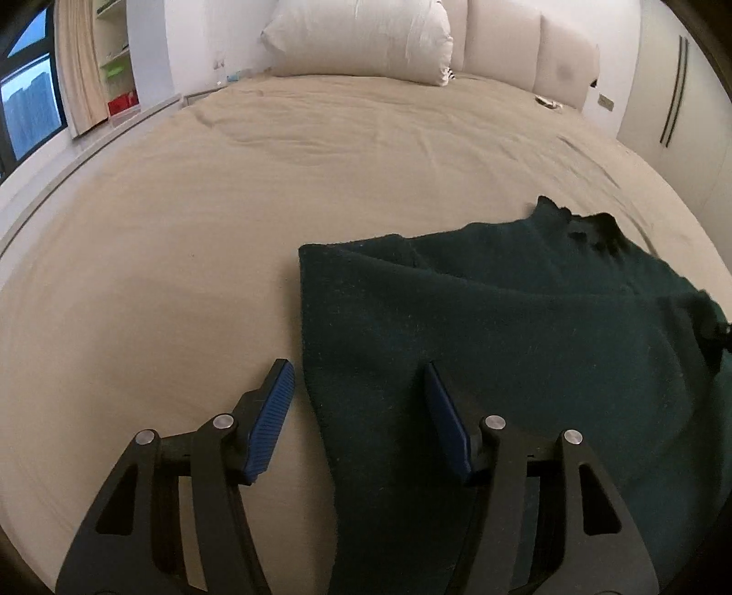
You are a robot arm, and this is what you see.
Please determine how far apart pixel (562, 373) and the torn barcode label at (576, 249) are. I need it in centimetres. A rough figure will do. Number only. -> torn barcode label not visible
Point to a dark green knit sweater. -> (503, 330)
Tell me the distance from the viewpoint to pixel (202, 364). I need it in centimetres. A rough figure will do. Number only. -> 12
